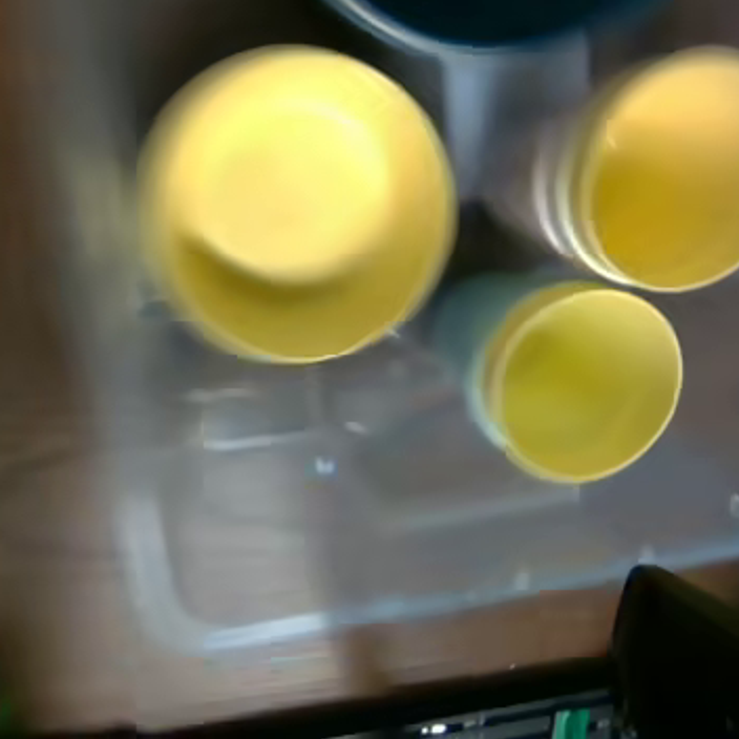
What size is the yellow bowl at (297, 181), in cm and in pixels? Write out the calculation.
Actual size ≈ 12.1 cm
Edge pixels: (297, 47), (297, 362)
Apparent size = 362 − 47 = 315 px
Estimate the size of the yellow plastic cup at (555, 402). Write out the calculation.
Actual size ≈ 7.7 cm
Edge pixels: (550, 479), (564, 282)
Apparent size = √((564 − 550)² + (479 − 282)²) = 197 px
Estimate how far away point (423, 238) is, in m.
0.284
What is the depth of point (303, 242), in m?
0.315
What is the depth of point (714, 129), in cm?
23.6
